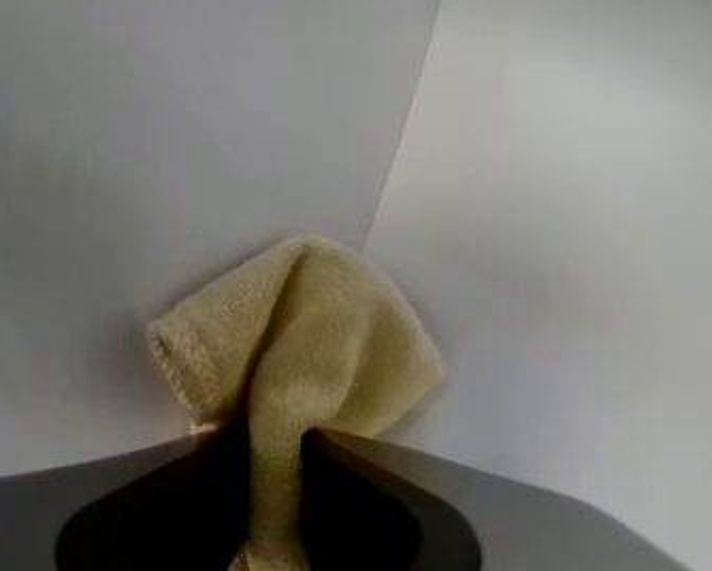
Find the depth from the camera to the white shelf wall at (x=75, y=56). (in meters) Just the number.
0.032
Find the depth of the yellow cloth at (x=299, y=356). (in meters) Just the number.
0.102
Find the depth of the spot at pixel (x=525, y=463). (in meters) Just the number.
0.117
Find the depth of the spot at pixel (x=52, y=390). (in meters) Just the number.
0.053
